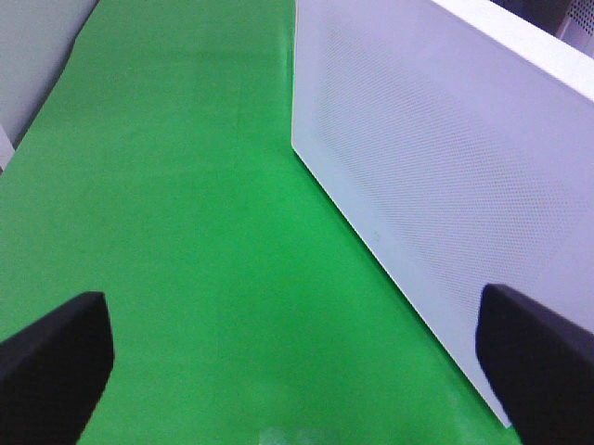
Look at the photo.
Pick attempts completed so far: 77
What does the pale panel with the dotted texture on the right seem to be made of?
It looks like hard plastic or painted metal.

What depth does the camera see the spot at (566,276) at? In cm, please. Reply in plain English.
Maybe 23.6 centimetres.

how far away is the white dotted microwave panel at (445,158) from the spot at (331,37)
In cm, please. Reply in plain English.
Approximately 14.1 centimetres.

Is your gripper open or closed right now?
Open, fingers wide apart

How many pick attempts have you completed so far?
I have completed 77 pick attempts so far.

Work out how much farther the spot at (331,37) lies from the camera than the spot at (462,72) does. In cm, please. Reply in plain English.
My estimate is 10.8 centimetres.

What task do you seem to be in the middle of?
Unclear; perhaps moving over a green surface

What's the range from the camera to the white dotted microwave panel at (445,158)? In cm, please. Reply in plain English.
28.8 centimetres from the camera.

